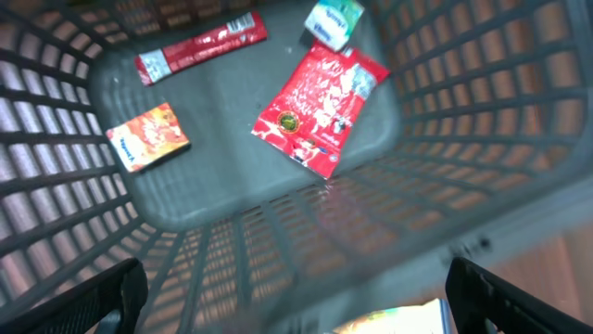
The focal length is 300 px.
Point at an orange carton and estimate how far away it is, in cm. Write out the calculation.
Position in the image: (149, 135)
Edges: (118, 153), (178, 121)
Size in the image = √((178 - 118)² + (153 - 121)²) = 68 px
True size ≈ 7.3 cm
Distance from the camera = focal length · true size / size in the image = 300 · 7.3 / 68 = 32.2 cm
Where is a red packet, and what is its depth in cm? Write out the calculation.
Position in the image: (308, 119)
Edges: (289, 155), (354, 49)
Size in the image = √((354 - 289)² + (155 - 49)²) = 124 px
True size ≈ 15.5 cm
Distance from the camera = focal length · true size / size in the image = 300 · 15.5 / 124 = 37.5 cm
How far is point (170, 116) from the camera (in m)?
0.336
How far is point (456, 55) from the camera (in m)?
0.296
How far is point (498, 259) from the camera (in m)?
0.157
